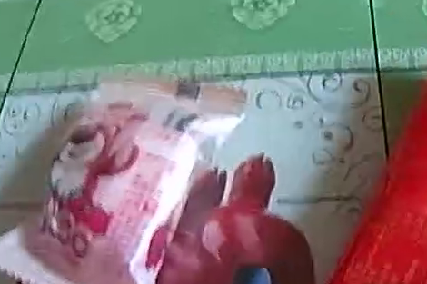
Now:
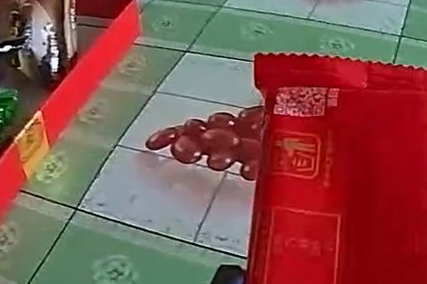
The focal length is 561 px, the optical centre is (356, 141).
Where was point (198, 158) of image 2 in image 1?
out of view
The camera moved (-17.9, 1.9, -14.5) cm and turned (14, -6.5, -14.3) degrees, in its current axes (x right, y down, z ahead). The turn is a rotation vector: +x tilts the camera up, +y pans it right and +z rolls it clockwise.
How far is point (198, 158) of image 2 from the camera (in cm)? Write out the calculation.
In image 1: out of view, so can't triangulate
Estimated depth ≈ 28.7 cm
